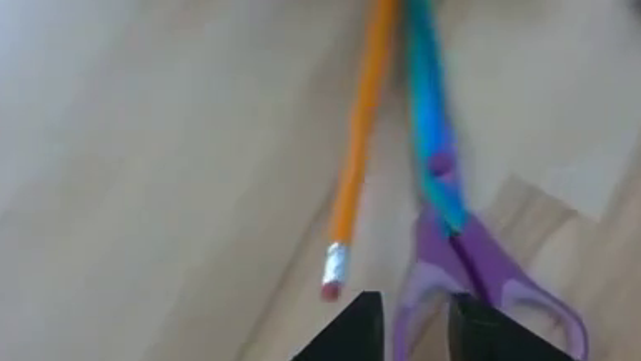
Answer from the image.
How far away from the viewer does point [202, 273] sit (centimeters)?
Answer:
Close to 20.9 centimeters.
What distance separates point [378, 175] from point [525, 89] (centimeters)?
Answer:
approx 7.1 centimeters
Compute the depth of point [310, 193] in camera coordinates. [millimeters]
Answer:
That's 213 millimeters.
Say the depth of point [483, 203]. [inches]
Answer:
Estimated at 8.2 inches.
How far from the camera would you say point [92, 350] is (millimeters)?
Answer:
Depth: 206 millimeters.
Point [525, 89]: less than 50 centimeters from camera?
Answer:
yes
